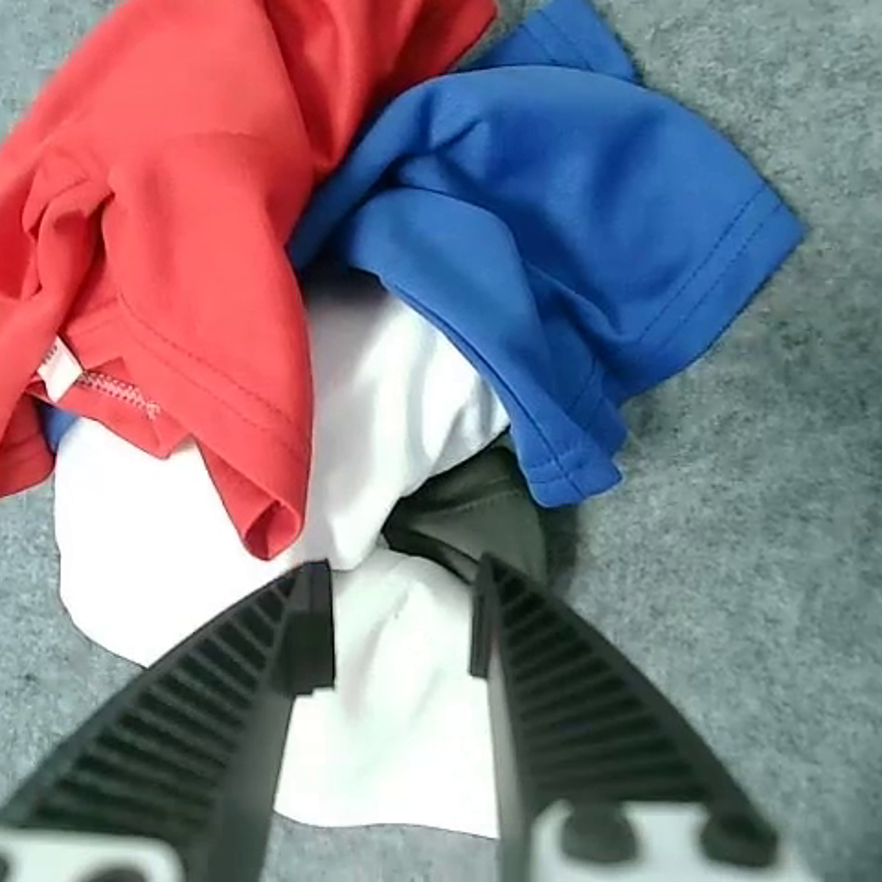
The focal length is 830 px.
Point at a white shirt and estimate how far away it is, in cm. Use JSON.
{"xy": [366, 717], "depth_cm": 24.3}
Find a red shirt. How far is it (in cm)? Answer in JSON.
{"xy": [127, 241], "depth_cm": 20.6}
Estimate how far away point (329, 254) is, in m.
0.23
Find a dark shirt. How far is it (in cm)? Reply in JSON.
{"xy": [482, 513], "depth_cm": 24.6}
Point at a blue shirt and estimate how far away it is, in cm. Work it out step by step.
Position in the image: (566, 241)
Opposite edges: (401, 97), (684, 367)
Apparent size = sqrt((684 - 401)^2 + (367 - 97)^2) = 391 px
True size: about 11.5 cm
Depth = focal length * true size / apparent size = 830 * 11.5 / 391 = 24.4 cm
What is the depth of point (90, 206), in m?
0.23
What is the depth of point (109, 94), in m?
0.23
